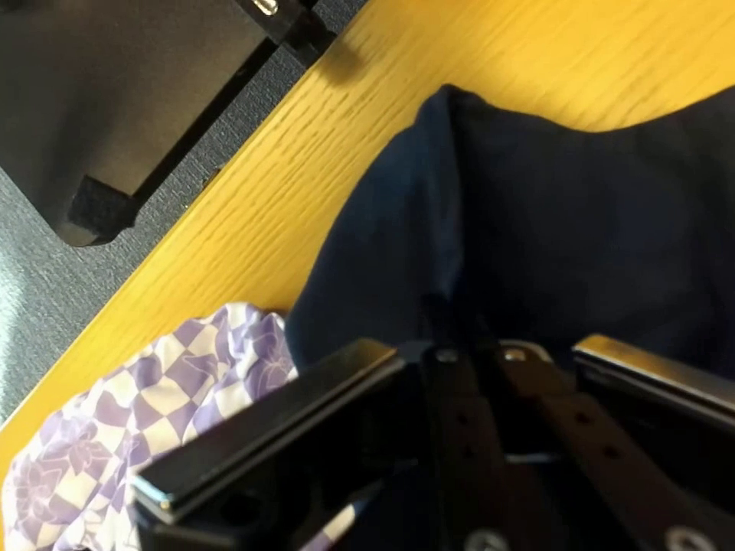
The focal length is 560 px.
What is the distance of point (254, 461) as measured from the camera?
0.303 ft

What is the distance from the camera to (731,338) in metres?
0.192

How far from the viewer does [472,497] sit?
3.02 inches

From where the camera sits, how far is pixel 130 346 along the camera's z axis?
0.286 meters

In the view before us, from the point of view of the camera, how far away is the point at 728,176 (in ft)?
0.632

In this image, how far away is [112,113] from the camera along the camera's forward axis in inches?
10.74

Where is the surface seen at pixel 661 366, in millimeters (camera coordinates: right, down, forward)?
(60, 19, 115)

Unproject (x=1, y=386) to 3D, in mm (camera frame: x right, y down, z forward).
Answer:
(-846, 256, 1279)

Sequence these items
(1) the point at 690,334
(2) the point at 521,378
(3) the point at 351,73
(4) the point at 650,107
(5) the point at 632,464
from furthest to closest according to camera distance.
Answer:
(3) the point at 351,73, (4) the point at 650,107, (1) the point at 690,334, (2) the point at 521,378, (5) the point at 632,464

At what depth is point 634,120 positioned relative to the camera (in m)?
0.219

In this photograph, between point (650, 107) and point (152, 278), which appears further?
point (152, 278)

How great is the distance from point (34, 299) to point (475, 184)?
1275 mm

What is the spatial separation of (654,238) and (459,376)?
12.0cm

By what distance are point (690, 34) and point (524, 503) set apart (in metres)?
0.205

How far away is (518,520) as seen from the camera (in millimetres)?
73

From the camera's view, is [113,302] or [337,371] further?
[113,302]

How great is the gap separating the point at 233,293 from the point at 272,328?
5.2 cm

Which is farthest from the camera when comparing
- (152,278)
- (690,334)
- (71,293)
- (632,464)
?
(71,293)

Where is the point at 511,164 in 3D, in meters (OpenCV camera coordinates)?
(0.053, -0.041, 0.209)

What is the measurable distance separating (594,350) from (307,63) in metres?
0.159

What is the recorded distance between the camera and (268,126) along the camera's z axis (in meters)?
0.256

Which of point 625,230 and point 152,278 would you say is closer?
point 625,230
